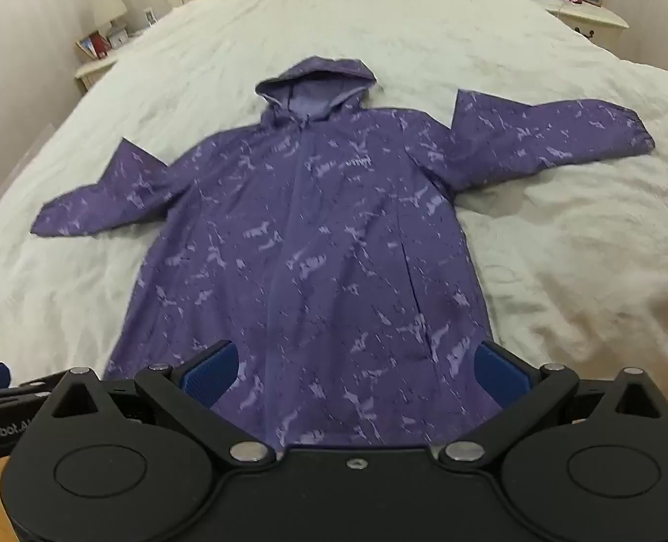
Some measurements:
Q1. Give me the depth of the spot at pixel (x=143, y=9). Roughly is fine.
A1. 1427 millimetres

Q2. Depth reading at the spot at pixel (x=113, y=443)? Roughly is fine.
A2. 55 millimetres

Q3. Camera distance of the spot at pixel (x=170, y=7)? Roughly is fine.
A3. 1434 millimetres

